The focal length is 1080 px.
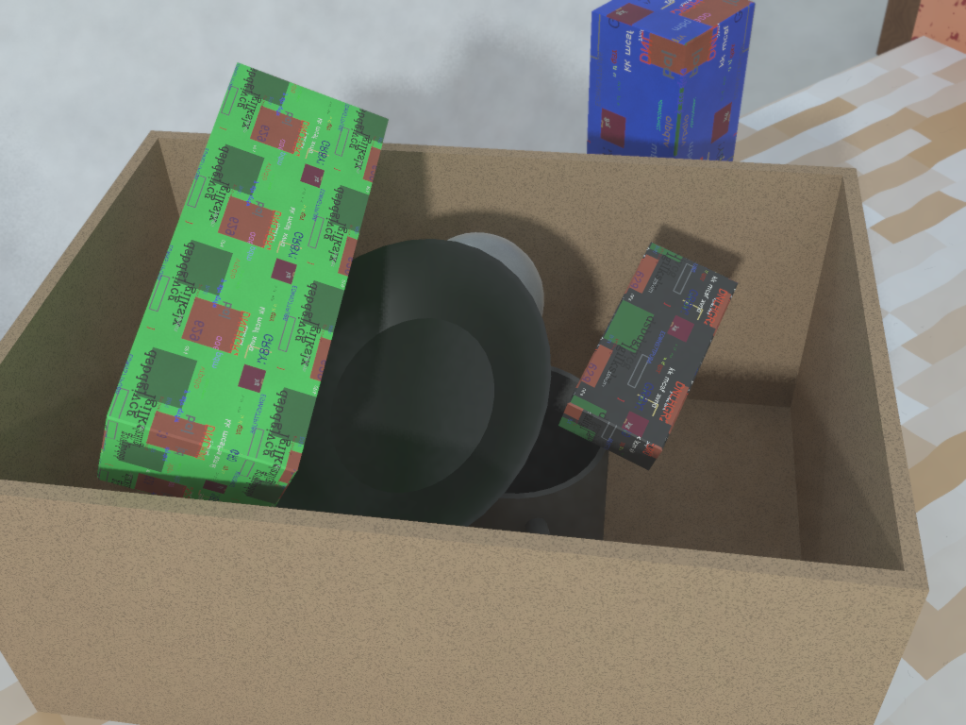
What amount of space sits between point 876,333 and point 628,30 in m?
0.248

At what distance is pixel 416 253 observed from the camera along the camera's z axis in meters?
0.510

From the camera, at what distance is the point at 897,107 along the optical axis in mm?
921

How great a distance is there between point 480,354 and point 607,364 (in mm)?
58

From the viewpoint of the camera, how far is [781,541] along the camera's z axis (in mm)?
589

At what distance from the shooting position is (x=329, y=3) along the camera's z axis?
3.346 feet

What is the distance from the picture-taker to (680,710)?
0.441m

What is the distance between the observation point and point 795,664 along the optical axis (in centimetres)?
40.7

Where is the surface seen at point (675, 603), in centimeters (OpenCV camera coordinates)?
(7.0, 8.7, 39.3)

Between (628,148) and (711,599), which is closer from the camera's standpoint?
(711,599)

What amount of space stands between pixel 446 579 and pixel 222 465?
3.78 inches

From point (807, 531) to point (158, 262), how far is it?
0.384m

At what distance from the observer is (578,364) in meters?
0.665

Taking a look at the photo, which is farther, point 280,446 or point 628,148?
point 628,148

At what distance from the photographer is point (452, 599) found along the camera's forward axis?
41.3cm

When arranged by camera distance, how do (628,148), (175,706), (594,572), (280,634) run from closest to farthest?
(594,572) < (280,634) < (175,706) < (628,148)

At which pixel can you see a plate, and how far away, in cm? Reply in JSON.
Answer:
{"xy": [425, 388], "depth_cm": 49.9}

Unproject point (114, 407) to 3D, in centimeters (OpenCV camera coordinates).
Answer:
(-13.4, 1.6, 39.5)
